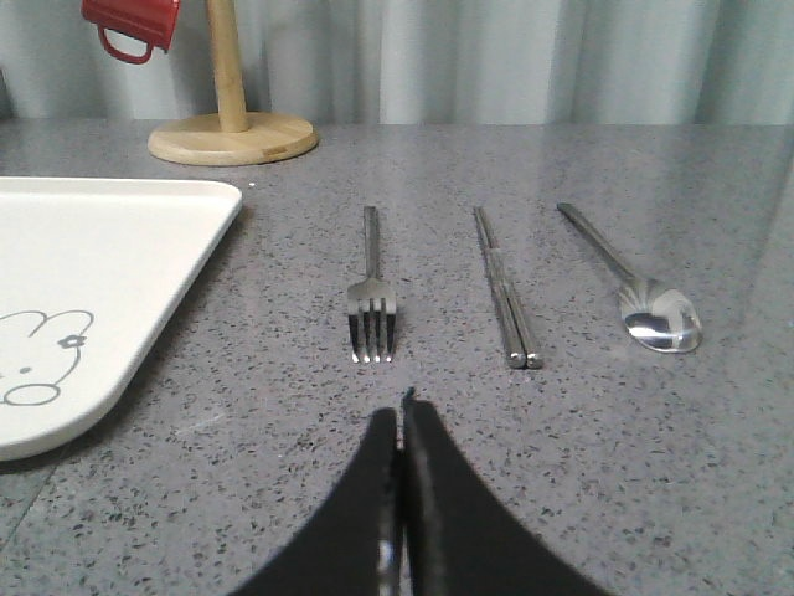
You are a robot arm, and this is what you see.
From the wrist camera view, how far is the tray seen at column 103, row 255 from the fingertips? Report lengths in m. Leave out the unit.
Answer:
0.298
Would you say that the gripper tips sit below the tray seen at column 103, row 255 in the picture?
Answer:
yes
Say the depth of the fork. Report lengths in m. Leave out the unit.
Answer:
0.291
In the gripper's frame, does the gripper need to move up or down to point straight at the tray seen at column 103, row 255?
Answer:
down
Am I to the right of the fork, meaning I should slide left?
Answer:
yes
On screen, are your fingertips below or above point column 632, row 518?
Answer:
above
